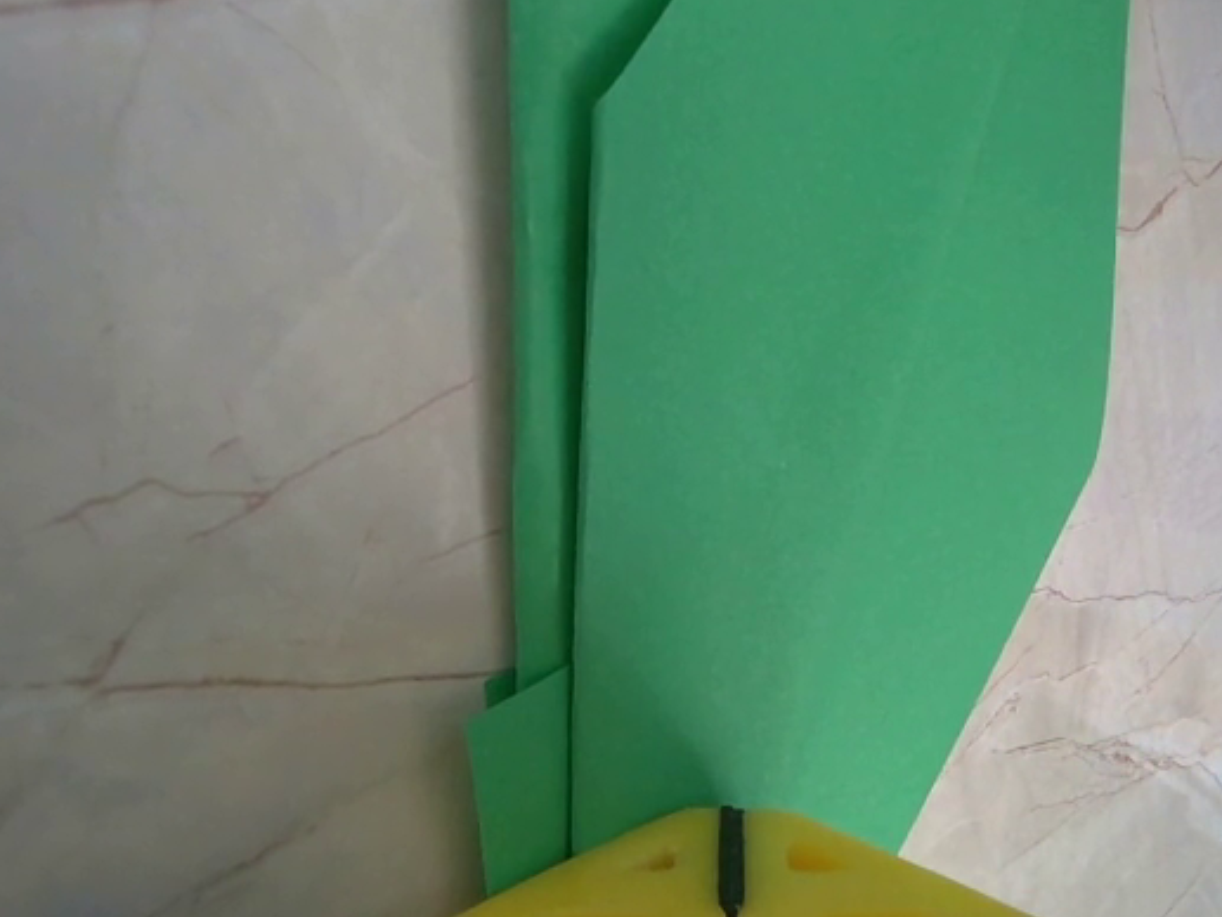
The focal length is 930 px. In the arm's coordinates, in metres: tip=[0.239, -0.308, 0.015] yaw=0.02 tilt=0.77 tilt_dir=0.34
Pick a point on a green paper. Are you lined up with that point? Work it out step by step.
Green paper: pixel (518, 736)
Going straight down, the gripper lands at: (709, 850)
Offset right in the picture: about -0.022 m
Offset up in the picture: about 0.020 m
Picture right, in the arm's axes = (cos(yaw), sin(yaw)) = (cos(0.02), sin(0.02)) = (1.000, 0.020)
Picture up, in the arm's axes = (-sin(yaw), cos(yaw)) = (-0.020, 1.000)
Move = offset right * picture right + offset up * picture up = -0.022 * (1.000, 0.020) + 0.020 * (-0.020, 1.000) = (-0.022, 0.020) m
New position = tip + move = (0.239, -0.308) + (-0.022, 0.020) = (0.217, -0.288) m
Distance to move = sqrt((-0.022)^2 + 0.020^2) = 0.030 m
Lined up (within 0.02 m)? 0.030 >= 0.02, so no
